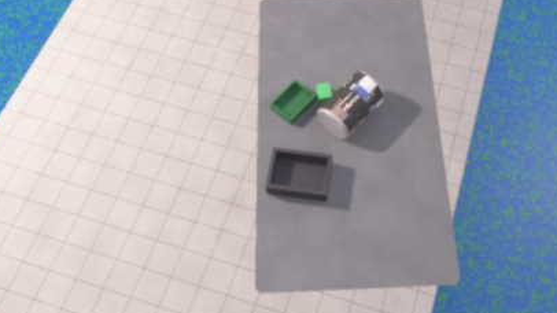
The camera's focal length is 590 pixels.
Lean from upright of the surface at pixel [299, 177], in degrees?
90 degrees
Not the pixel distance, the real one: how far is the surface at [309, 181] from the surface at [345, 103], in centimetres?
15.3 centimetres
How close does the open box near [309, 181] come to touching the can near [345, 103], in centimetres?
4.3 centimetres
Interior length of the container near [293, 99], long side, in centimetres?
6.3 centimetres
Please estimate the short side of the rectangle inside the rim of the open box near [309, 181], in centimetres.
6.3 centimetres
